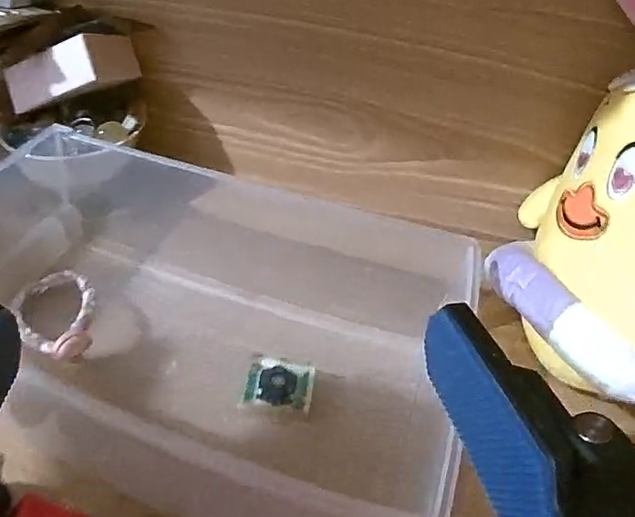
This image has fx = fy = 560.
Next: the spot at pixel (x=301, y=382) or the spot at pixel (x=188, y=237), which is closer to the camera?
The spot at pixel (x=301, y=382).

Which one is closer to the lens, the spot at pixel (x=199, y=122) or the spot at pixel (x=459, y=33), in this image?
The spot at pixel (x=459, y=33).

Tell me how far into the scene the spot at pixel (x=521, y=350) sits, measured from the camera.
Around 32.9 cm.

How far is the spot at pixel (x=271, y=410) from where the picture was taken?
Around 27.5 cm.

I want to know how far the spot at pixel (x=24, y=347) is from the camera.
Around 27.4 cm.

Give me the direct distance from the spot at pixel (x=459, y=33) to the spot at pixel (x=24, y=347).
Around 31.9 cm.

